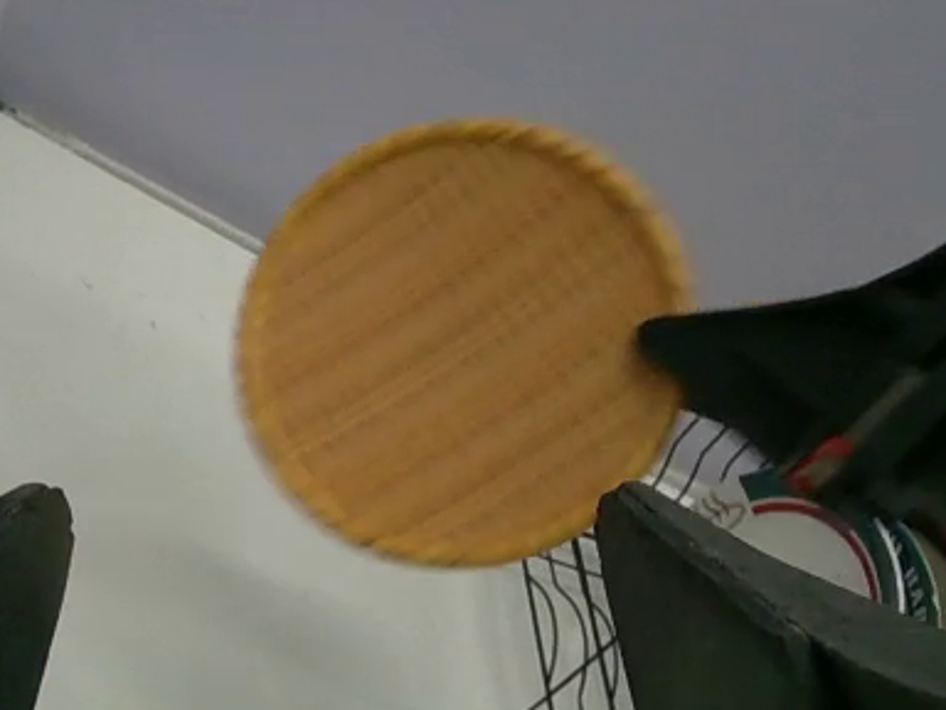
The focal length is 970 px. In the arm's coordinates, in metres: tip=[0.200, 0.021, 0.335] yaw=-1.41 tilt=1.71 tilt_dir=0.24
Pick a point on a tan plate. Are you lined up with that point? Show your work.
Tan plate: at (444, 378)
Where the gripper would land, going straight down: below the image
Error right in the image ≈ 0.088 m
Error up in the image ≈ 0.176 m
Image right, in the arm's axes = (cos(yaw), sin(yaw)) = (cos(-1.41), sin(-1.41)) = (0.160, -0.987)
Image up, in the arm's axes = (-sin(yaw), cos(yaw)) = (0.987, 0.160)
Move = error right × image right + error up × image up = 0.088 × (0.160, -0.987) + 0.176 × (0.987, 0.160) = (0.188, -0.059) m
New position = tip + move = (0.200, 0.021) + (0.188, -0.059) = (0.388, -0.038) m
Length of the move = √(0.188² + (-0.059)²) = 0.197 m
Lined up (within 0.02 m)? 0.197 ≥ 0.02, so no
